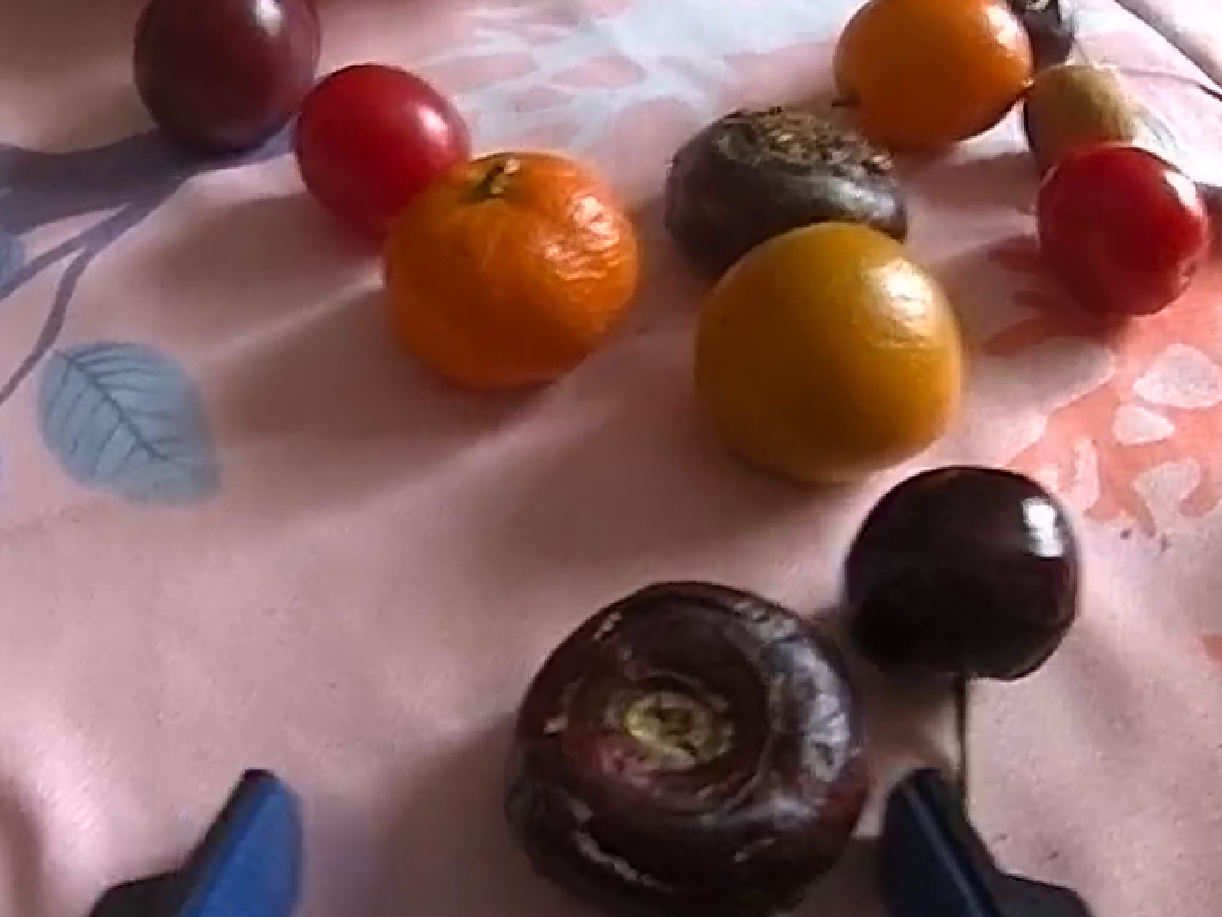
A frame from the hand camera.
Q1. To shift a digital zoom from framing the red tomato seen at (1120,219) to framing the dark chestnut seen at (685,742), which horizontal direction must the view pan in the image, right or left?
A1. left

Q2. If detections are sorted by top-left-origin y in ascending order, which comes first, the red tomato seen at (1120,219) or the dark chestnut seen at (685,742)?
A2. the red tomato

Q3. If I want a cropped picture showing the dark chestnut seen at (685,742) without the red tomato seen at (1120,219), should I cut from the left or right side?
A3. right

